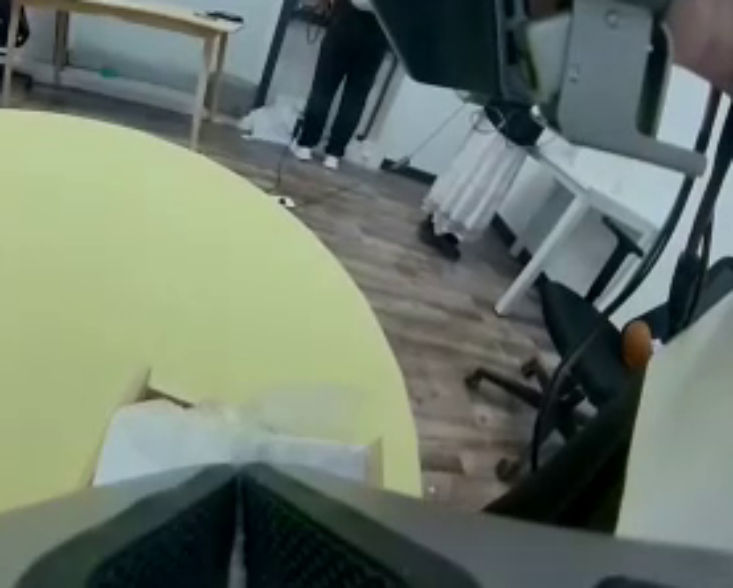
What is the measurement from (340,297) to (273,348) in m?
0.105

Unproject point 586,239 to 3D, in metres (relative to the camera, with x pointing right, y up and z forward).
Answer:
(1.242, 0.283, 2.240)

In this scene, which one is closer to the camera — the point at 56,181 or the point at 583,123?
the point at 583,123

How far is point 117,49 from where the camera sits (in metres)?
2.148

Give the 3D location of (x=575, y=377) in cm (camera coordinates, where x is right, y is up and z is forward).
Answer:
(59.2, -23.1, 112.8)

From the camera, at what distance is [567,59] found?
119 mm

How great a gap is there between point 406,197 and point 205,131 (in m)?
1.439

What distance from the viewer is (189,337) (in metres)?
0.277

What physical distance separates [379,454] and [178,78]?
10.088 feet

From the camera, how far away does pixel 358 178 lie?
2693mm

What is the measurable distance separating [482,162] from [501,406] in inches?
48.38

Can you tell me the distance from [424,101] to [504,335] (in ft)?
6.178

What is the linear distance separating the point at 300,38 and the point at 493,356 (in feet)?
7.719

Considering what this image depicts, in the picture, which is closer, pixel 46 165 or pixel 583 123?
pixel 583 123

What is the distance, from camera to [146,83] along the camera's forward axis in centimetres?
235.6

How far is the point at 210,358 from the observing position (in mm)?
273

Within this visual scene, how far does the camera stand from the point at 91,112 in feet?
6.093

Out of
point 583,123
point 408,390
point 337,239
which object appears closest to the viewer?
point 583,123

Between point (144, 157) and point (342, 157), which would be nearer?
point (144, 157)

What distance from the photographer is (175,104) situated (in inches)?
93.47

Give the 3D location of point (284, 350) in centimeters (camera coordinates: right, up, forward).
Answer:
(-6.4, -4.7, 31.4)

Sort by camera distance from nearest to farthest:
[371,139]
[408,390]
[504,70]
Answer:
[504,70] < [408,390] < [371,139]

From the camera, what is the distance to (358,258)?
1880mm
